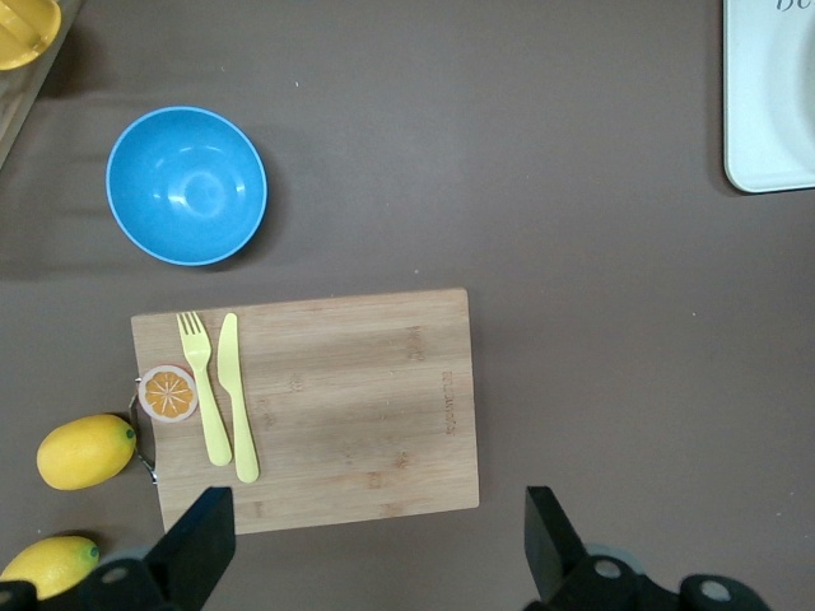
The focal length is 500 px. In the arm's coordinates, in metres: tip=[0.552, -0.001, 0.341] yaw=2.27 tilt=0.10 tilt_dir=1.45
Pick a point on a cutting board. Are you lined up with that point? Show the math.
Cutting board: at (358, 382)
Spot straight below the gripper: (377, 319)
Offset right in the image ≈ -0.021 m
Offset up in the image ≈ -0.064 m
Image right, in the arm's axes = (cos(yaw), sin(yaw)) = (cos(2.27), sin(2.27)) = (-0.644, 0.765)
Image up, in the arm's axes = (-sin(yaw), cos(yaw)) = (-0.765, -0.644)
Move = offset right * image right + offset up * image up = -0.021 * (-0.644, 0.765) + (-0.064) * (-0.765, -0.644) = (0.062, 0.025) m
Goal = tip + move = (0.552, -0.001) + (0.062, 0.025) = (0.614, 0.024) m
Length of the move = sqrt(0.062^2 + 0.025^2) = 0.067 m
Lined up (within 0.02 m)? 0.067 >= 0.02, so no
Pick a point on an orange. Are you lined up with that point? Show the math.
Orange: at (168, 397)
Spot straight below the gripper: (377, 319)
Offset right in the image ≈ -0.206 m
Offset up in the image ≈ -0.070 m
Image right, in the arm's axes = (cos(yaw), sin(yaw)) = (cos(2.27), sin(2.27)) = (-0.644, 0.765)
Image up, in the arm's axes = (-sin(yaw), cos(yaw)) = (-0.765, -0.644)
Move = offset right * image right + offset up * image up = -0.206 * (-0.644, 0.765) + (-0.070) * (-0.765, -0.644) = (0.186, -0.113) m
Goal = tip + move = (0.552, -0.001) + (0.186, -0.113) = (0.738, -0.114) m
Length of the move = sqrt(0.186^2 + (-0.113)^2) = 0.218 m
Lined up (within 0.02 m)? 0.218 >= 0.02, so no
